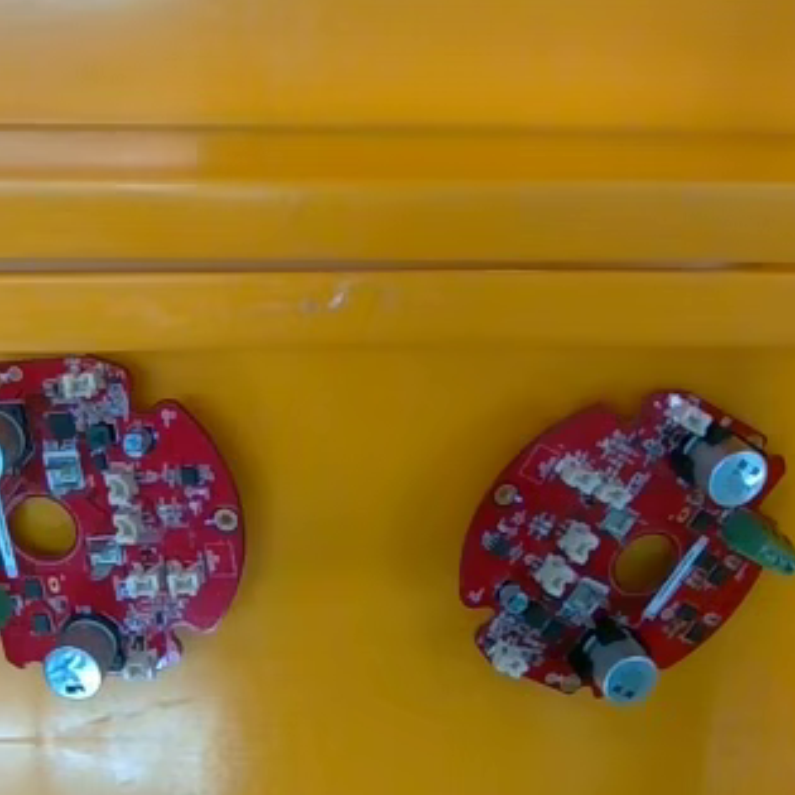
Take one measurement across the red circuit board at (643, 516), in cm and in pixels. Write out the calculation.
Real span ≈ 9.1 cm
Edges: (496, 664), (739, 421)
Span in pixels = sqrt((739 - 496)^2 + (664 - 421)^2) = 344 px
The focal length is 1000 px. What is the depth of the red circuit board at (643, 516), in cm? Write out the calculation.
Depth = focal length * real span / span in pixels = 1000 * 9.1 / 344 = 26.5 cm
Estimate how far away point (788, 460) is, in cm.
27.2
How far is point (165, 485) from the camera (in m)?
0.254
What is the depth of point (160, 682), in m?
0.290
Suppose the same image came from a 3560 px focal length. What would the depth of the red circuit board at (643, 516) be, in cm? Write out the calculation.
Depth = focal length * real span / span in pixels = 3560 * 9.1 / 344 = 94.2 cm
